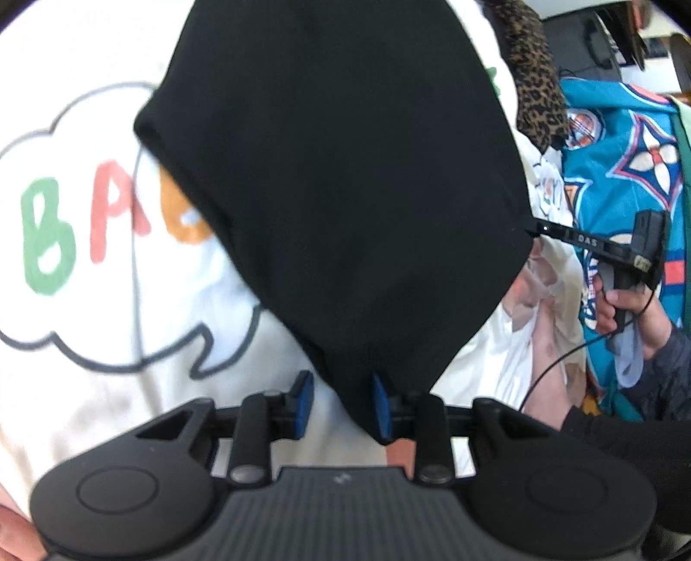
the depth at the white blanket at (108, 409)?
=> 3.7 inches from the camera.
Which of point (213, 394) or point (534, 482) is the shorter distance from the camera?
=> It looks like point (534, 482) is nearer.
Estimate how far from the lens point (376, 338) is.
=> That's 6.6 inches.
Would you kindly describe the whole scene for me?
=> A gripper is at the bottom of the view, with a piece of black fabric between its jaws. Beneath the fabric is a white cloth with colourful letters inside a cloud-like outline. On the right, a person's hand holds a dark device near leopard-print and bright blue patterned fabrics.
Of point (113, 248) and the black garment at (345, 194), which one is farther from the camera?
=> The black garment at (345, 194), it's more distant.
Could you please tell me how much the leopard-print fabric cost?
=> Sorry, the photo can't show its price.
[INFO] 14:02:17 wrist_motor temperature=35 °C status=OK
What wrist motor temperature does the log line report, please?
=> 35 °C.
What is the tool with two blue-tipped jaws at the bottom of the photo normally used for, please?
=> Gripping and picking up objects.
